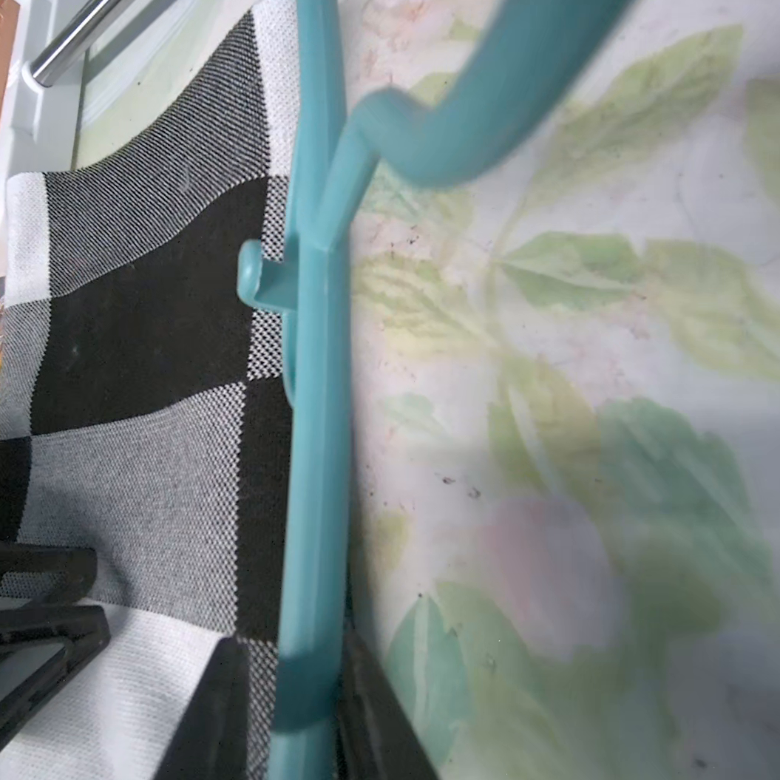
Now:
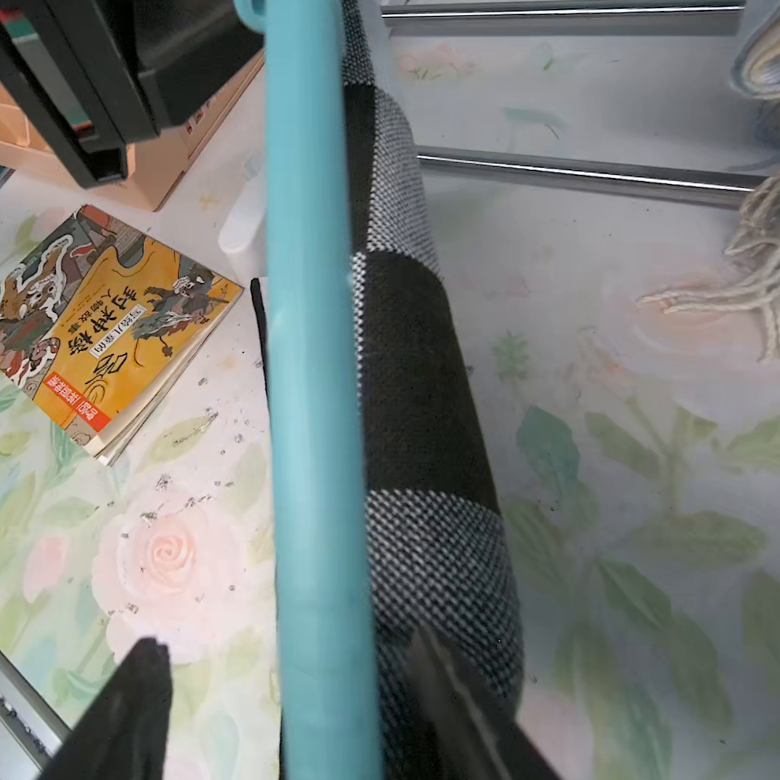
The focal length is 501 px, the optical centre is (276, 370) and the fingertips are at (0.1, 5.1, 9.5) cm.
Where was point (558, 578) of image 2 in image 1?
[454, 326]
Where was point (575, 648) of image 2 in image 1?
[515, 405]
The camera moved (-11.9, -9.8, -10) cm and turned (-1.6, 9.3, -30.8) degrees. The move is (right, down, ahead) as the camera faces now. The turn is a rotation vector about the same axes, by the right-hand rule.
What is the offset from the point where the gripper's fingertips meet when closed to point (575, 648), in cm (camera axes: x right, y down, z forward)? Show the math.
In image 1: (515, 405)
Lens distortion: small
Without the rotation = (515, 405) rotated by (1.6, -9.3, 30.8) degrees = (380, 480)
Parallax in x = 380 - 575 = -195 px
Pixels from centre = 380 - 276 = 104 px
Depth = (focal length * move right - pixels from centre * move ahead) / parallax = (501 * (-11.9) - 104 * (-10)) / (-195) = (-5961.9 - (-1040)) / (-195) = -4921.9 / (-195) = 25.2 cm
Right of the camera ~ 15.0 cm
Down from the camera ~ 13.0 cm
From the fingertips = (right, down, depth) - fingertips = (15.0, 13.0, 25.2) - (0.1, 5.1, 9.5) = (14.9, 7.9, 15.7) cm
Between the fingers? no
